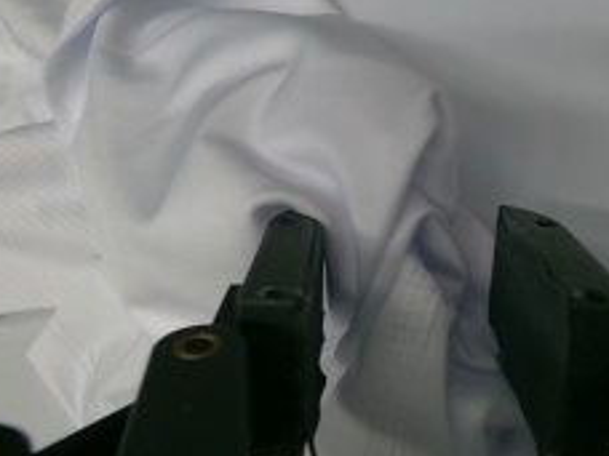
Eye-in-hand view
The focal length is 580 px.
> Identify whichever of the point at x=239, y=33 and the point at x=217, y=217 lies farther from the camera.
point at x=239, y=33
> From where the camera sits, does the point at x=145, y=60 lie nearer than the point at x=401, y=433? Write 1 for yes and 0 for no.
0
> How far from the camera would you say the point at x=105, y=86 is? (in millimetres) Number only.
171
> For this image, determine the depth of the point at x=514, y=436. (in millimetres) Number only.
92
